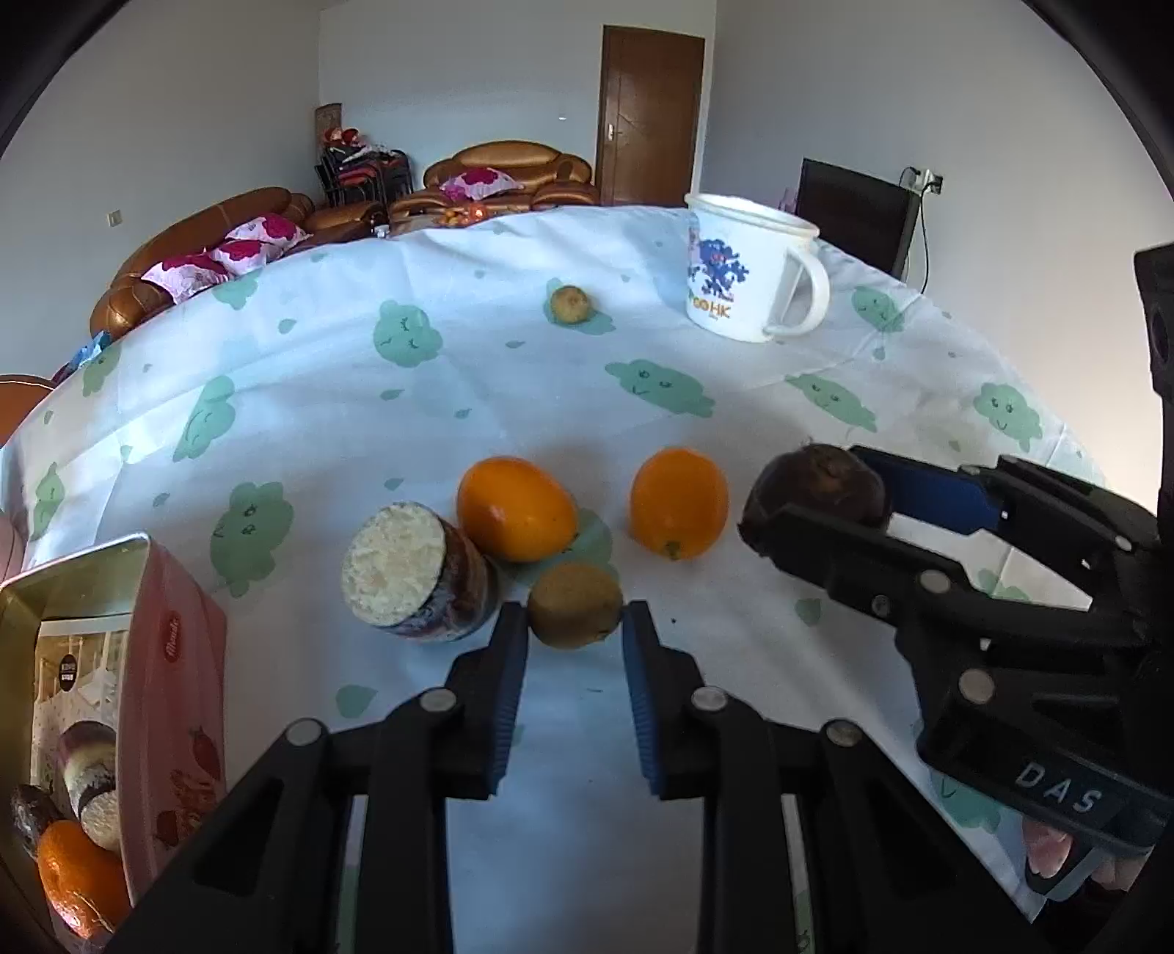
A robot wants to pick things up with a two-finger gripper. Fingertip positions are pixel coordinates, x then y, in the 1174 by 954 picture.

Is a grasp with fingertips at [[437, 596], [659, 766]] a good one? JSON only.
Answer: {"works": false, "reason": "finger_hits_object"}

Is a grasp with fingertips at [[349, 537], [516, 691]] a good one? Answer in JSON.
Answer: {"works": true}

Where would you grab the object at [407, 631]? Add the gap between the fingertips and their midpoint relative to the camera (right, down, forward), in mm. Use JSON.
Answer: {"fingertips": [[436, 496], [591, 587]], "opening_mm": 68, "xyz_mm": [-23, 12, 151]}

